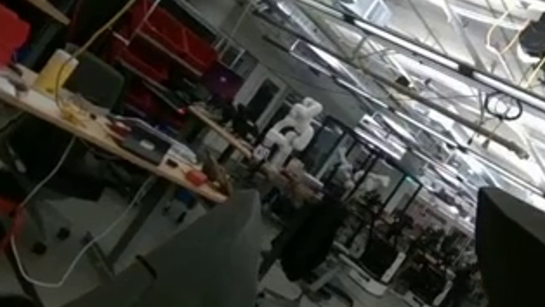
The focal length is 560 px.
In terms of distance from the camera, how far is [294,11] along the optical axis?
5229 millimetres

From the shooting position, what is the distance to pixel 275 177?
3914 millimetres

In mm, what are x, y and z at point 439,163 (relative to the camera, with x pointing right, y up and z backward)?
(1572, -95, -5170)

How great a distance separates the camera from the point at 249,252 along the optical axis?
0.304 ft

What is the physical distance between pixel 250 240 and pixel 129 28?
4857 millimetres

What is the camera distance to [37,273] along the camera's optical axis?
8.969 ft

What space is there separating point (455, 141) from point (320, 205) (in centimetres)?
189.2

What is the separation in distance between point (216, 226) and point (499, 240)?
0.046 metres

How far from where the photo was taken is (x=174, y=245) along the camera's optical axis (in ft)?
0.265

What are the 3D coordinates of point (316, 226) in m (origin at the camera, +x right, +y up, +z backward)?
(0.317, -0.504, -3.955)

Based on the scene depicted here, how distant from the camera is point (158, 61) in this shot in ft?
15.835

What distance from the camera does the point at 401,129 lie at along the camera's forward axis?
526.7 cm

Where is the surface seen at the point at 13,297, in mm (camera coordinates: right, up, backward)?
(-355, -197, -808)

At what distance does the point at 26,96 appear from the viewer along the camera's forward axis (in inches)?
90.05

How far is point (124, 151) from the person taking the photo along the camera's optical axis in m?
2.566
